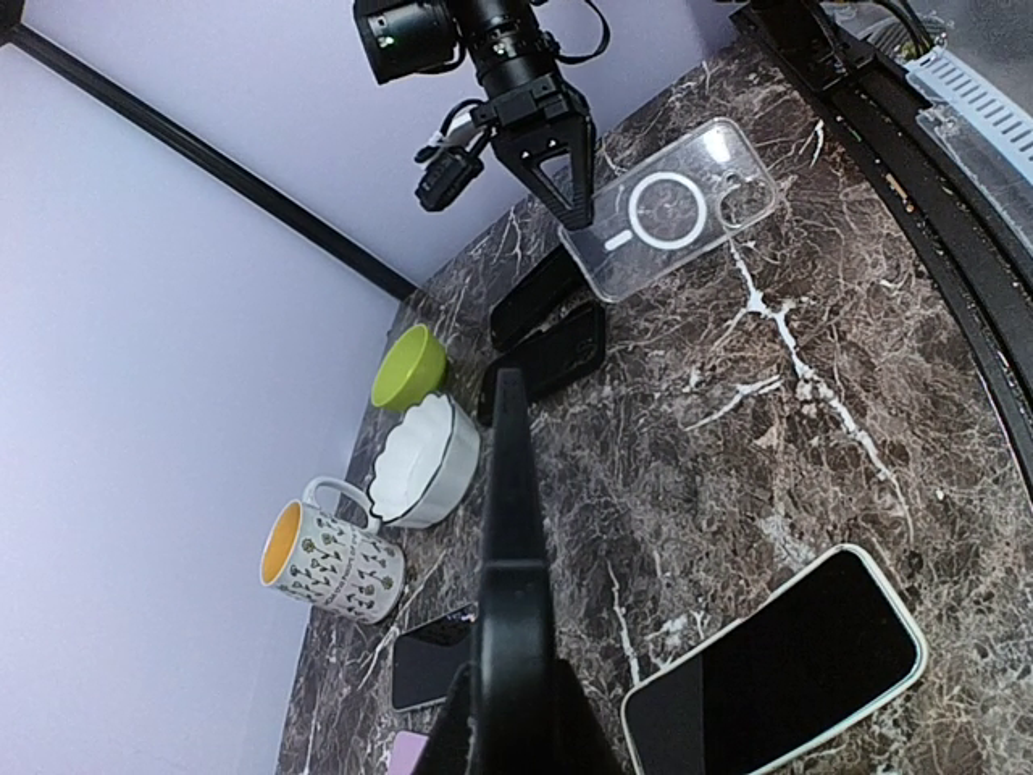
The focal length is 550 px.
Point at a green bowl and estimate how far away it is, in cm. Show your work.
Position in the image: (422, 364)
Opposite edges: (393, 409), (431, 334)
Apparent size = √((431 - 393)² + (409 - 334)²) = 84 px
Physical size ≈ 9.6 cm
Depth = focal length × physical size / apparent size = 550 × 9.6 / 84 = 62.9 cm
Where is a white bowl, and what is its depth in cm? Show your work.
Position in the image: (436, 469)
Opposite edges: (397, 527), (455, 403)
Apparent size = √((455 - 397)² + (527 - 403)²) = 137 px
Physical size ≈ 12.5 cm
Depth = focal length × physical size / apparent size = 550 × 12.5 / 137 = 50.2 cm
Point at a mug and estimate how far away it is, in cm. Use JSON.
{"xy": [331, 564], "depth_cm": 45.0}
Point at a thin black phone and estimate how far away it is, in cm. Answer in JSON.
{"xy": [833, 646], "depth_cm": 19.2}
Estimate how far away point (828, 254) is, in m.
0.311
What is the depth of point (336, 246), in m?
0.951
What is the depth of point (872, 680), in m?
0.170
